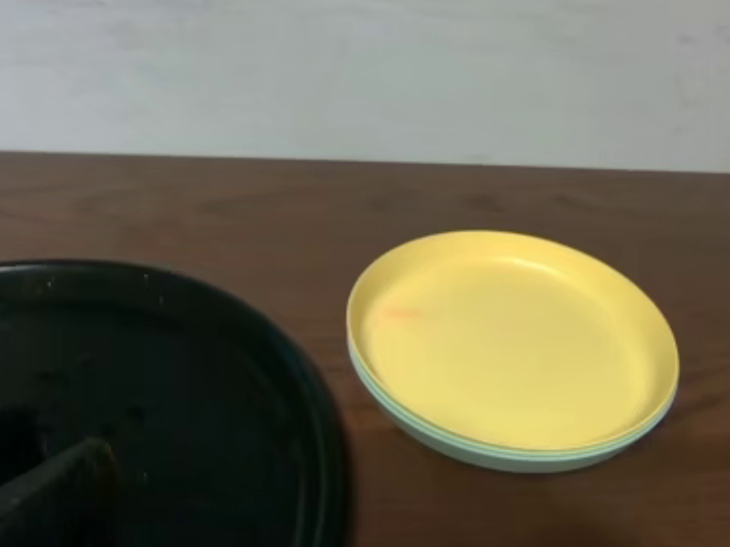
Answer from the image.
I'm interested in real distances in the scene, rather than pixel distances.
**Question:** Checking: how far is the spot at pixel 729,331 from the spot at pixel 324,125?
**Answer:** Approximately 15 in.

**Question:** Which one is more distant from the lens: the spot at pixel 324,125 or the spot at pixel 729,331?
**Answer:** the spot at pixel 324,125

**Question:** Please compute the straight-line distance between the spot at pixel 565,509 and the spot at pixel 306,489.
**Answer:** About 5 in apart.

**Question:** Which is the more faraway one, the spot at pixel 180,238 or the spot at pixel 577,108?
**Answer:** The spot at pixel 577,108 is the more distant one.

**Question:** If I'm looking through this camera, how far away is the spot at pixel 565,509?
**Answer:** It's 11 in away.

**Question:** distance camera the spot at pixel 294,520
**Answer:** It's about 11 in away.

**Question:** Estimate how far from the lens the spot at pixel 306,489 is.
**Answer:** 11 in or so.

